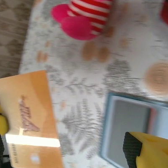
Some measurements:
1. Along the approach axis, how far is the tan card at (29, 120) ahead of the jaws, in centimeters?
4.3 centimeters
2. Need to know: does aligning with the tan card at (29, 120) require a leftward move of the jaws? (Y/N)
Y
